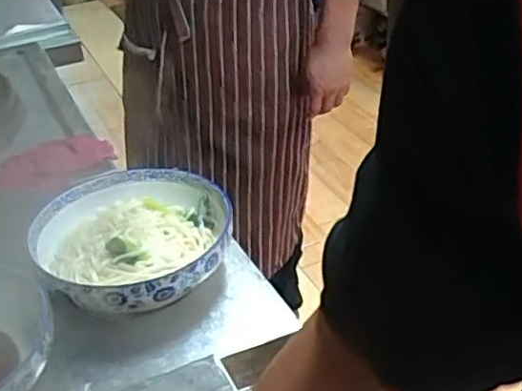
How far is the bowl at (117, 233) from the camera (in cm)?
74.9
